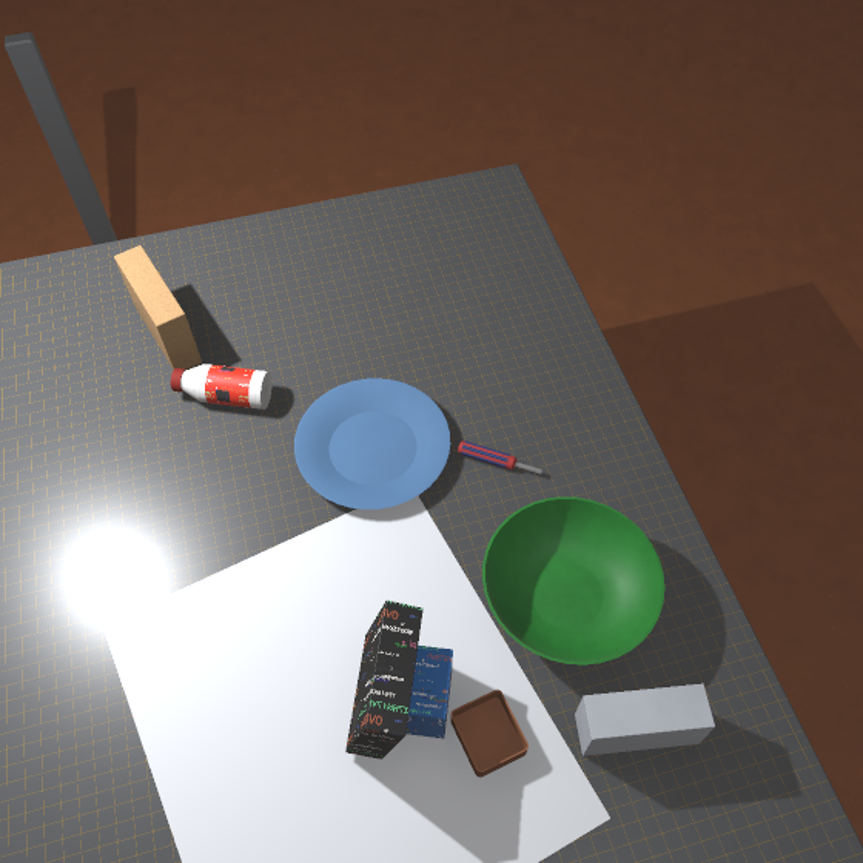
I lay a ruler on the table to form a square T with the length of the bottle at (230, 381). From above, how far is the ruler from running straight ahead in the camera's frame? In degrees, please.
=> 8°
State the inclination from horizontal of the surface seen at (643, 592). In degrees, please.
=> 51°
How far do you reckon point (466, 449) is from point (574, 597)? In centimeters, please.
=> 22.2 centimeters
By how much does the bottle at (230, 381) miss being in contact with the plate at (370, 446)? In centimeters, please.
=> 5.3 centimeters
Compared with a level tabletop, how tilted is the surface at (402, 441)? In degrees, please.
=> 0°
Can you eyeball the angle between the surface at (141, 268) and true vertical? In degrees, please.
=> 90°
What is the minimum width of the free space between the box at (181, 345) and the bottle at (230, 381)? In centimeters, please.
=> 1.6 centimeters
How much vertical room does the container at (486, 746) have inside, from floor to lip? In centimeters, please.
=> 2.1 centimeters
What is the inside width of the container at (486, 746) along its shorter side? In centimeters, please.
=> 5.5 centimeters
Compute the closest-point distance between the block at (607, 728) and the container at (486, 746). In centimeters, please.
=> 5.5 centimeters
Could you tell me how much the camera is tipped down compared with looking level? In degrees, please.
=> 56°
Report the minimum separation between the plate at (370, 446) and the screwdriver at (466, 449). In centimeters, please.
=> 1.2 centimeters
